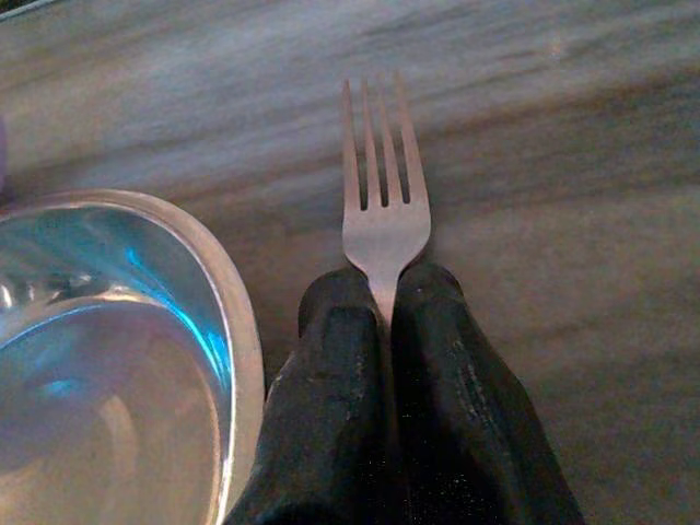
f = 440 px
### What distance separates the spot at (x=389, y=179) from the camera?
130mm.

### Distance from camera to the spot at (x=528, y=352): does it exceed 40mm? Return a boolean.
True

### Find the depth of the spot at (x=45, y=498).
107mm.

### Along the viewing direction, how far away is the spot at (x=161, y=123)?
191mm.

